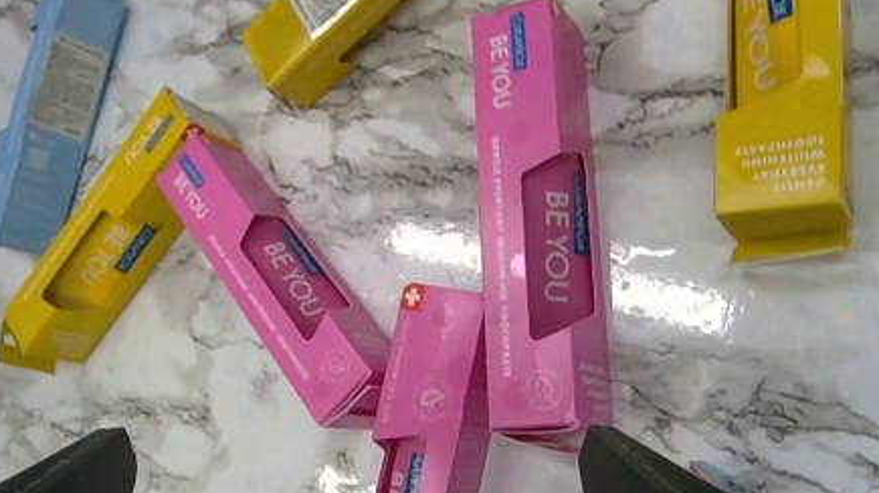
From the camera's view, the hand is located, with respect to the pink toothpaste carton at (538,215), on the left.
the on-screen vertical direction for getting the yellow carton at (787,122) to the pink toothpaste carton at (538,215) is down
The horizontal direction the pink toothpaste carton at (538,215) must move in the image to reach the yellow carton at (787,122) is right.
